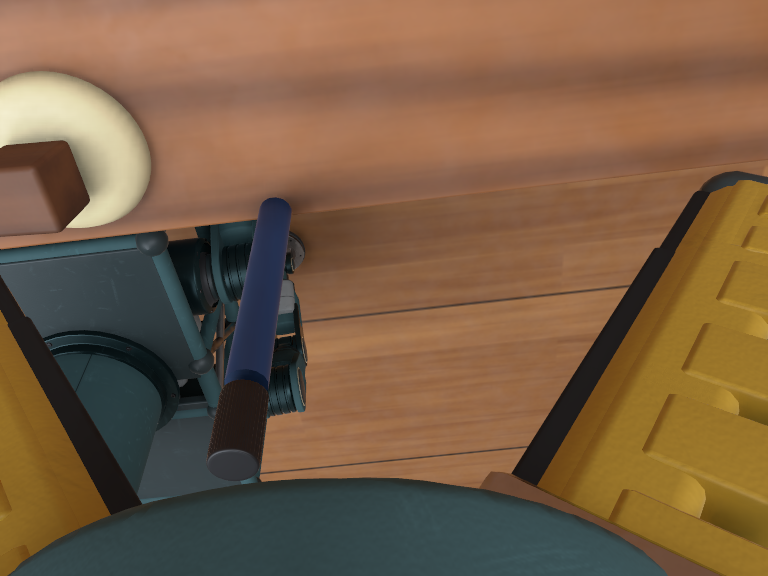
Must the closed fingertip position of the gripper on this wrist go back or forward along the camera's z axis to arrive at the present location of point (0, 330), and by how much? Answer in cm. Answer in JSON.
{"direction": "back", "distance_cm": 2.3}

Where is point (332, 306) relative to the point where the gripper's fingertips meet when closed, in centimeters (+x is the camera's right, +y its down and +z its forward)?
(-10.5, 4.0, 132.2)

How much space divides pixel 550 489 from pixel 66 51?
1.077 ft

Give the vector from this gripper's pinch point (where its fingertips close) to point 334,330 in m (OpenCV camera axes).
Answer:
(-0.104, 0.095, 1.365)

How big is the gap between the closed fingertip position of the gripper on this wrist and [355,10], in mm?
230

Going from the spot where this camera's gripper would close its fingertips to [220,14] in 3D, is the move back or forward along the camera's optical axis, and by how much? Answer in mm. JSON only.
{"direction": "forward", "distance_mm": 189}

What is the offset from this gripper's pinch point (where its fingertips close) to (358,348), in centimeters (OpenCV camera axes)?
(-5.2, 13.8, 140.3)

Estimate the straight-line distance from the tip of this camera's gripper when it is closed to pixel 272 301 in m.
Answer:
0.191

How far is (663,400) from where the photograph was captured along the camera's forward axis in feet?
0.229

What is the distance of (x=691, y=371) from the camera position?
72 millimetres

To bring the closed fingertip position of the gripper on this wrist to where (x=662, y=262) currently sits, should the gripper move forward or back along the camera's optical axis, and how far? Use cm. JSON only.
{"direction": "back", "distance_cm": 2.7}

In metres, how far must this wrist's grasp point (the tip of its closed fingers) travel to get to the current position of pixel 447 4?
0.234

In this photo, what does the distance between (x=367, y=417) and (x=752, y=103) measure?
1411 mm

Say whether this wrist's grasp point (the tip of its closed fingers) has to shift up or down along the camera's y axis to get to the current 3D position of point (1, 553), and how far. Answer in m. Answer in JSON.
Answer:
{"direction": "down", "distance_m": 0.026}

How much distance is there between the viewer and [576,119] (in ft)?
1.136

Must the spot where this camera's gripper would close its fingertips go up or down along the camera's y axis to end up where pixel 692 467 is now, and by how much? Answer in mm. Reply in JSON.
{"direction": "down", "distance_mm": 17}

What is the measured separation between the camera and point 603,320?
1495mm

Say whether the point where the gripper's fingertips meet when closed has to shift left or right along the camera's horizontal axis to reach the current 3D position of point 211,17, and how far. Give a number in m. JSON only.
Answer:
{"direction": "left", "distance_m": 0.074}

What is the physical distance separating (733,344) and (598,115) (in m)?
0.297

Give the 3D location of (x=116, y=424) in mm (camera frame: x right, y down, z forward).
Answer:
(-299, 153, 744)
